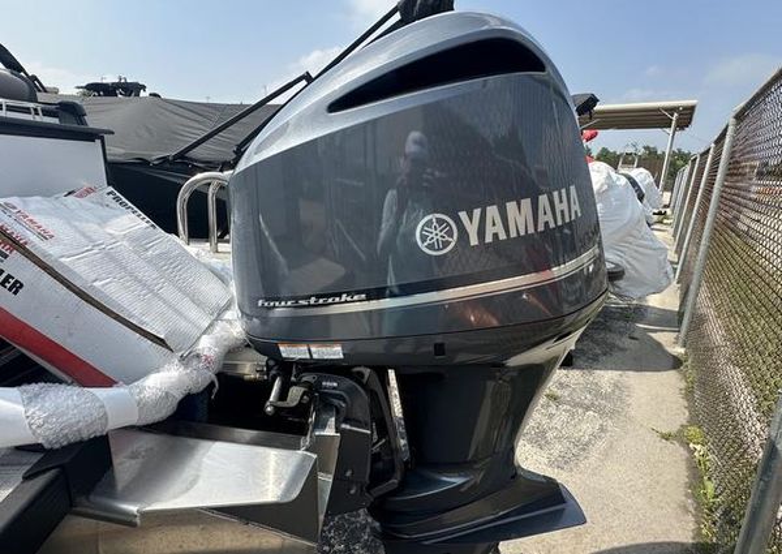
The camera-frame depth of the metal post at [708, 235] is 14.7 feet.
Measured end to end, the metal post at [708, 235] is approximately 5.6 feet.
